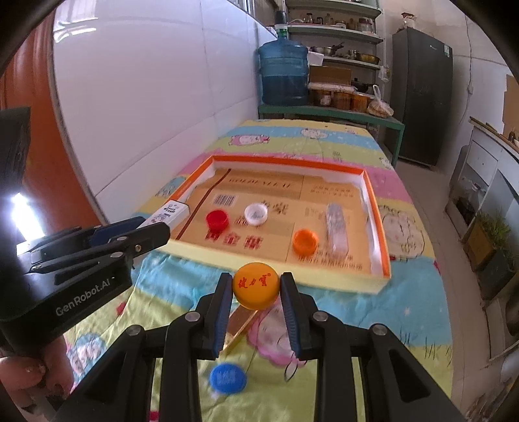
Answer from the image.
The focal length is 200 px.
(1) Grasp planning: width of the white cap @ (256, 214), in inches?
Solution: I'd put it at 1.3 inches.
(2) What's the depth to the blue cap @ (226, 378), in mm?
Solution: 128 millimeters.
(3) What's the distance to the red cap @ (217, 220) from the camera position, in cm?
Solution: I'd say 27.6 centimeters.
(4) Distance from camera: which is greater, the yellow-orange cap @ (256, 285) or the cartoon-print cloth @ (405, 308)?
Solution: The cartoon-print cloth is further away.
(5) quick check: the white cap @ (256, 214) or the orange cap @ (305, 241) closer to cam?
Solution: The orange cap is nearer.
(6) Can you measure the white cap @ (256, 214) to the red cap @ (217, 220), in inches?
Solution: Just about 2.2 inches.
